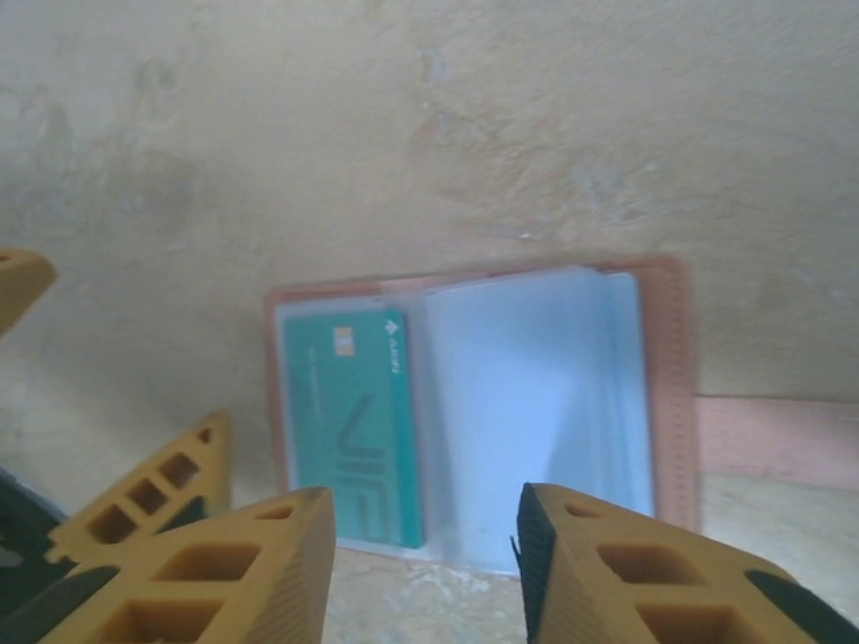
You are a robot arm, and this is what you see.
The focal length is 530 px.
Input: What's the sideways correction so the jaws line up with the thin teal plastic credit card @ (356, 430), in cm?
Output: Looks like 2.8 centimeters to the left.
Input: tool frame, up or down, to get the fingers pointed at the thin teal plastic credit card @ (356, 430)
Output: It's down.
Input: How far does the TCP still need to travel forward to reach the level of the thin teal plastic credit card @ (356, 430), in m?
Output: Estimated 0.087 meters.
